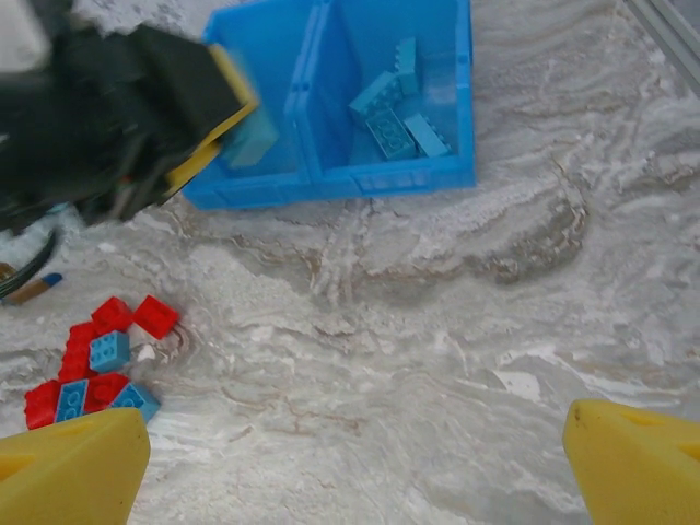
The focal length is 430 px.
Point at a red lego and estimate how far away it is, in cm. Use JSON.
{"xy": [154, 316], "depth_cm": 43.5}
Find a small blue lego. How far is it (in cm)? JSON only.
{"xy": [137, 396], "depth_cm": 40.1}
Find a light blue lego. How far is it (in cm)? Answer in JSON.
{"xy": [111, 354], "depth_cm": 43.0}
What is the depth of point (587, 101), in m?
0.432
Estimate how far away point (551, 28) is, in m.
0.495
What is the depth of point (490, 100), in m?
0.470
